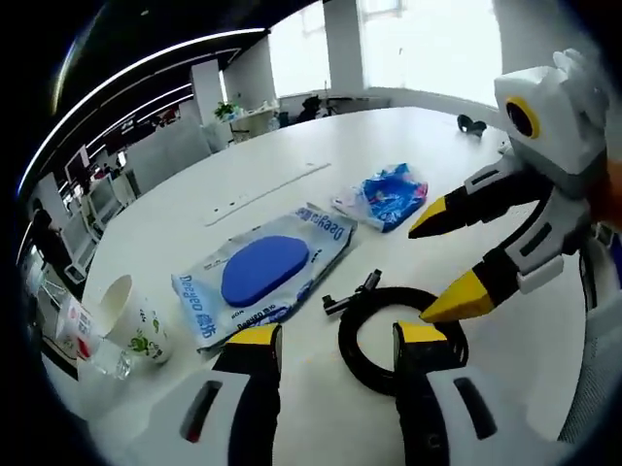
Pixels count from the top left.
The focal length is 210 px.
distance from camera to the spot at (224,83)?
442.6cm
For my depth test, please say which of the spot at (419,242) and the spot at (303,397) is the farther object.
The spot at (419,242)
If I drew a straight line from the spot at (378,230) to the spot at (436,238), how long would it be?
7.8cm
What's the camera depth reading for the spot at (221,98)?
390.2cm
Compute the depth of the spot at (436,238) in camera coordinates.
23.9cm
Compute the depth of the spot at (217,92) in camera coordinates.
372.9cm
